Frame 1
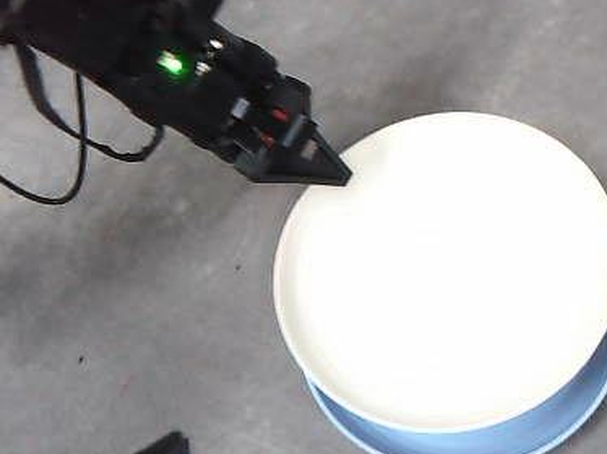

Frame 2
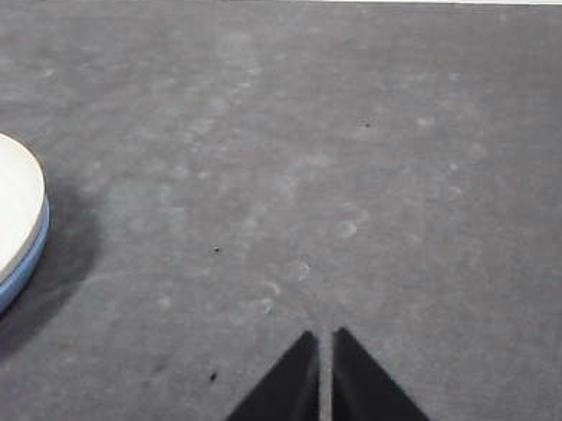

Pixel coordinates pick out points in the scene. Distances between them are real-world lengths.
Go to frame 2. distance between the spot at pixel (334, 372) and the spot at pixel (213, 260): 23.5 centimetres
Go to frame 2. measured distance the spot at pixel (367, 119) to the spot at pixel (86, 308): 24.2 centimetres
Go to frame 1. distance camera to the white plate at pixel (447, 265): 43.6 centimetres
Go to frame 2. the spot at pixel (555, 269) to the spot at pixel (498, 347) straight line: 6.5 centimetres
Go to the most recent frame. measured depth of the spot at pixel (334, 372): 11.0 centimetres
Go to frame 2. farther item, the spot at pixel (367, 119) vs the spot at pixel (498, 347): the spot at pixel (367, 119)
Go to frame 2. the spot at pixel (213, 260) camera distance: 34.1 centimetres
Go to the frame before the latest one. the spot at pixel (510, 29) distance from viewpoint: 60.9 centimetres
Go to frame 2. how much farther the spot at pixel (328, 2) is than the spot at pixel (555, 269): 38.5 centimetres
